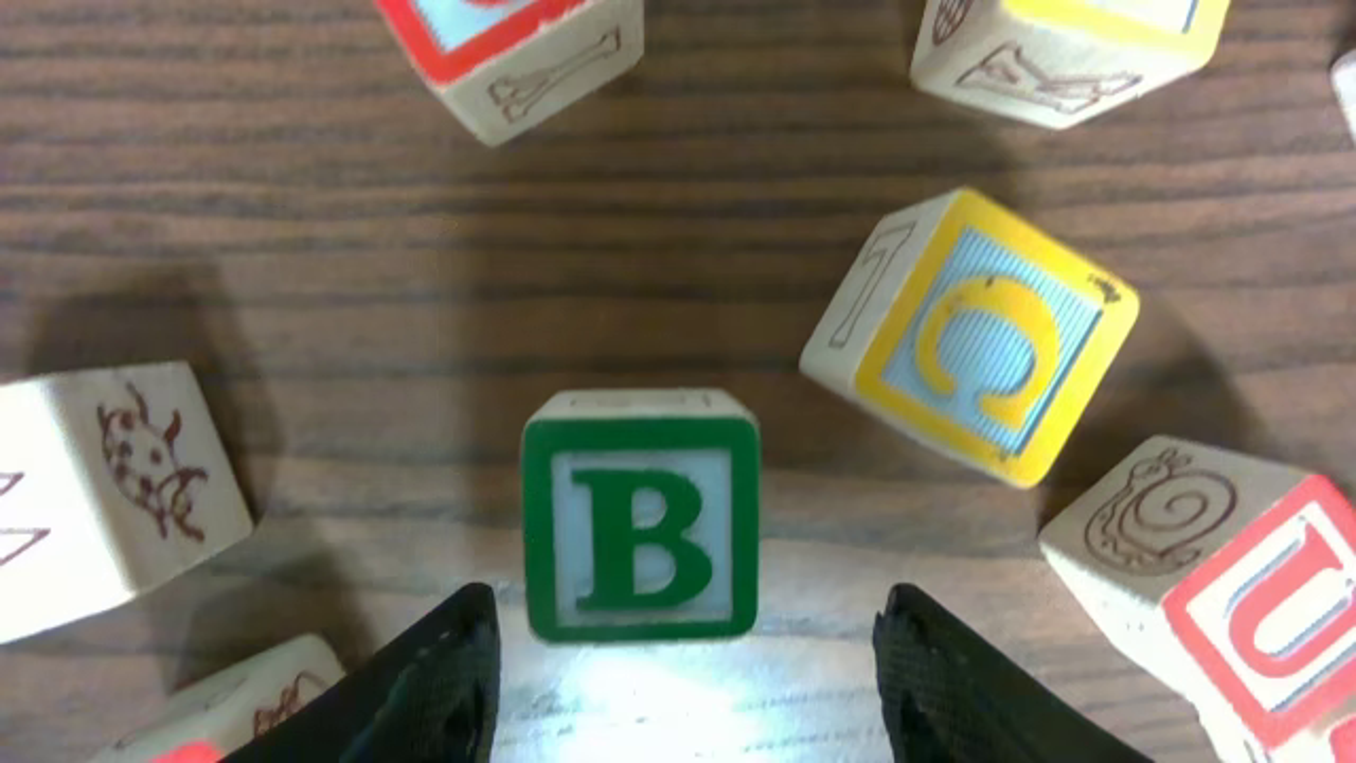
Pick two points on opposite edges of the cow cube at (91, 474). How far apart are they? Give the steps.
Physical span: about 2.9 cm
Edges: (59, 375), (131, 597)
Span in the image = sqrt((131 - 59)^2 + (597 - 375)^2) = 233 px
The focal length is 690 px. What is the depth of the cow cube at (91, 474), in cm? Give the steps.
Depth = focal length * physical span / span in the image = 690 * 2.9 / 233 = 8.6 cm
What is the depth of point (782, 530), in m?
0.12
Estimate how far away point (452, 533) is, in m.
0.12
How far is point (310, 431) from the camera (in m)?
0.11
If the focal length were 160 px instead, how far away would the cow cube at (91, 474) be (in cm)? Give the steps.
Depth = focal length * physical span / span in the image = 160 * 2.9 / 233 = 2.0 cm
